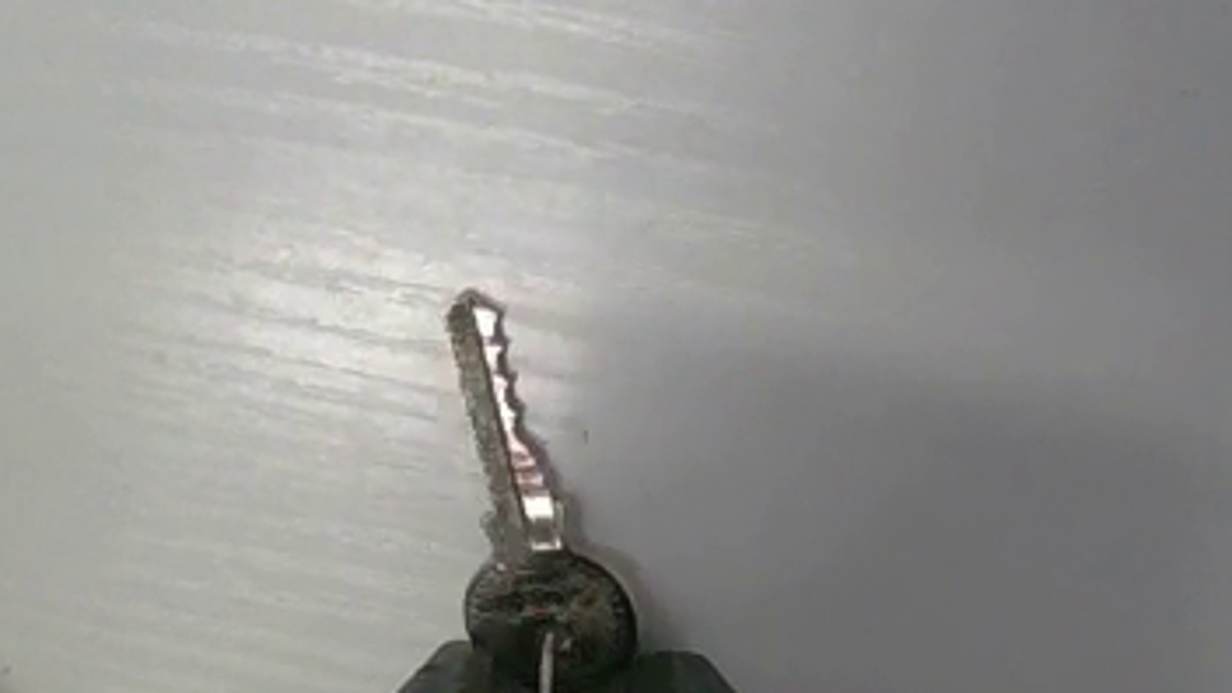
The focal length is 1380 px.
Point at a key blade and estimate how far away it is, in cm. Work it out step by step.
Pixel: (523, 498)
Edge pixels: (478, 293), (532, 550)
Apparent size = √((532 - 478)² + (550 - 293)²) = 263 px
True size ≈ 2.7 cm
Distance from the camera = focal length · true size / apparent size = 1380 · 2.7 / 263 = 14.2 cm
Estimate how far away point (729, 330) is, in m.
0.136
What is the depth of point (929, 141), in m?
0.126
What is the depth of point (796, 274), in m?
0.133
